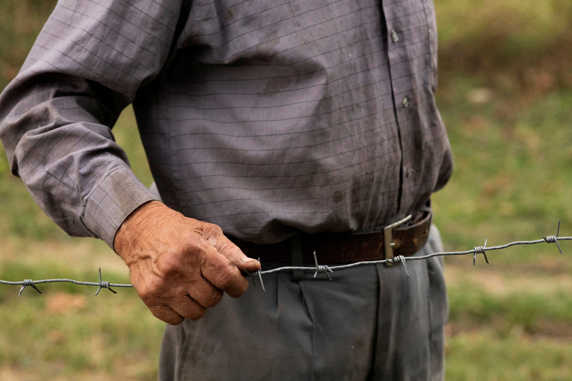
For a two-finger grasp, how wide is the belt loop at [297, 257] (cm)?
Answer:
I'd estimate 1.2 centimeters.
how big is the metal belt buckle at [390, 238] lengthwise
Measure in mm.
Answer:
Probably 62 millimeters.
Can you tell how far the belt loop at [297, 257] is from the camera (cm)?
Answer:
Depth: 92.7 centimeters.
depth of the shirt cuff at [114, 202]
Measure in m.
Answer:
Maybe 0.812 meters.
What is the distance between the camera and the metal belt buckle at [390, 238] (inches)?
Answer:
Close to 37.8 inches.
